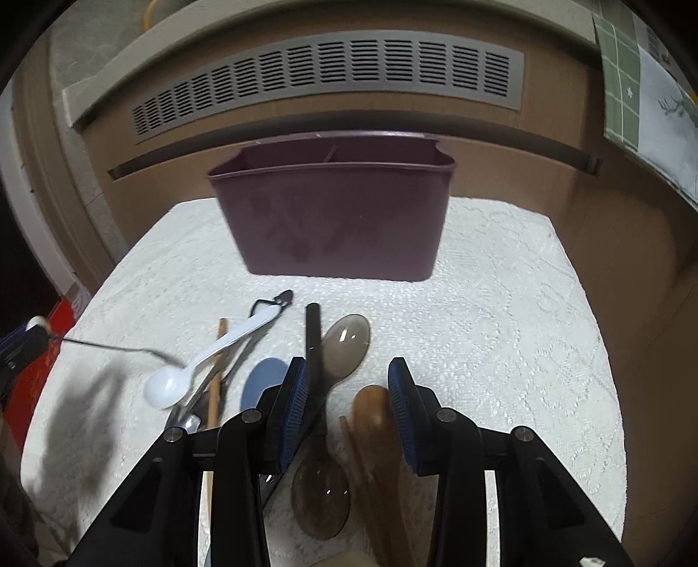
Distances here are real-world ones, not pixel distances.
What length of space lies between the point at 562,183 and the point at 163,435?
446mm

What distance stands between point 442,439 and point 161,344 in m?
0.23

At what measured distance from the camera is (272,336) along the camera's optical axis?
0.20 meters

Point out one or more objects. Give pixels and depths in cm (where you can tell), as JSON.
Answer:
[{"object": "chopstick", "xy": [213, 403], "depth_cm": 15.4}, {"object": "black handle", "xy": [312, 332], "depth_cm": 19.6}, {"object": "purple divided caddy", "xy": [336, 218], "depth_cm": 18.8}, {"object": "blue spoon", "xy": [266, 380]}, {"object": "smoky translucent spoon", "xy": [345, 345], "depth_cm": 17.3}, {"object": "wooden spoon", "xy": [371, 406], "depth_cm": 14.5}]

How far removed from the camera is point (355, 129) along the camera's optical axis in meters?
0.28

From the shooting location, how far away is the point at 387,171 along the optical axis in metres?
0.15

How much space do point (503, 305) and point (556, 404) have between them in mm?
95

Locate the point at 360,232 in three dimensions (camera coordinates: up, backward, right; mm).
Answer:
(47, -195, 10)

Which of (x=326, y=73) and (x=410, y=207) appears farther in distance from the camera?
(x=326, y=73)

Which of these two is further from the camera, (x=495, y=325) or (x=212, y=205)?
(x=212, y=205)

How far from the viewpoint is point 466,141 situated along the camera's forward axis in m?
0.26

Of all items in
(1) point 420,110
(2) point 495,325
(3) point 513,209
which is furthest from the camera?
(3) point 513,209

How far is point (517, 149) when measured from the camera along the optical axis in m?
0.25

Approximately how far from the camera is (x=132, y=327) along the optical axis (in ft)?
0.69

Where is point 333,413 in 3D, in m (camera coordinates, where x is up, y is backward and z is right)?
(-0.073, -0.155, -0.009)

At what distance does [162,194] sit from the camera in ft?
1.28

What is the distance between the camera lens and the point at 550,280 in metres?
0.21

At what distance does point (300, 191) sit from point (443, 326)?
5.60 inches
